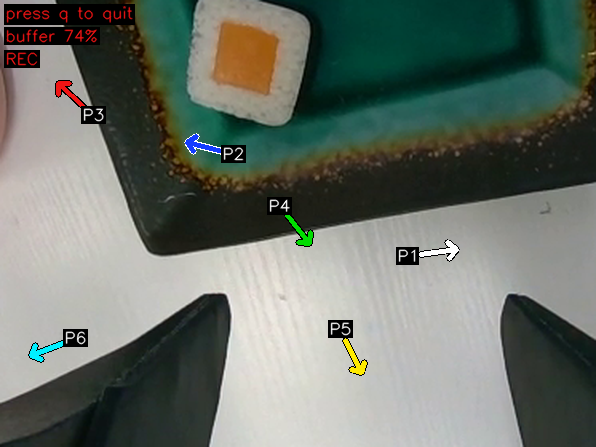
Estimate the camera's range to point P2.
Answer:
9.8 in
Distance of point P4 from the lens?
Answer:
10.6 in
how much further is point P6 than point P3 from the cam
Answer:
2.1 in
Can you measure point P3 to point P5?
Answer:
7.1 in
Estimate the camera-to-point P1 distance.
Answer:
9.9 in
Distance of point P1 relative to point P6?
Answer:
8.6 in
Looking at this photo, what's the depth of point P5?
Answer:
11.1 in
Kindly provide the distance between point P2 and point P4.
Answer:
2.5 in
